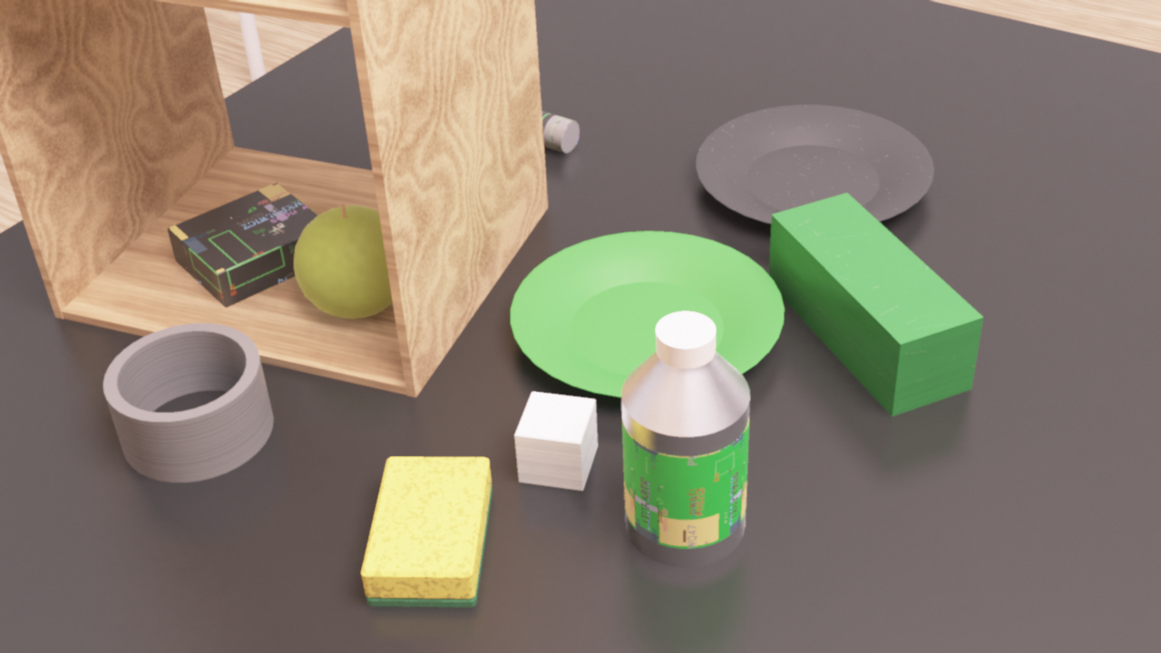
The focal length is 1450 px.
the plate near column 814, row 161 camera depth	1097 millimeters
estimated 3D distance, point column 179, row 471 to the cube near column 556, row 441	225 millimeters
closer one (point column 5, row 209, the sponge near column 428, row 532)	The sponge near column 428, row 532
range to the block near column 874, row 303	872 millimeters
excess range of point column 655, row 239 relative to the cube near column 556, row 441	186 millimeters
depth reading for point column 212, row 279	973 millimeters
